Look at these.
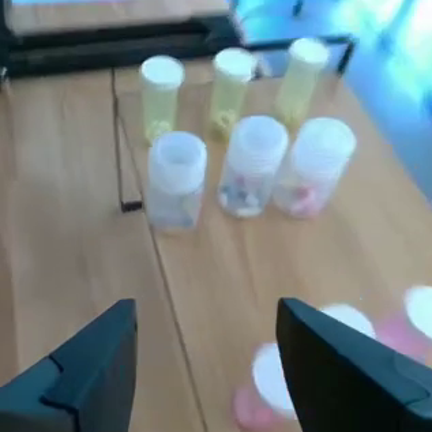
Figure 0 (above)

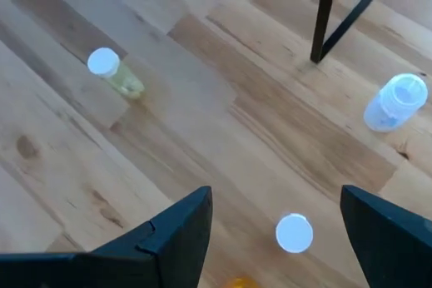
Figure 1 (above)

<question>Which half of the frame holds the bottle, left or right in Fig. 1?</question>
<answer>Left</answer>
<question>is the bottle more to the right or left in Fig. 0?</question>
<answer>Right</answer>
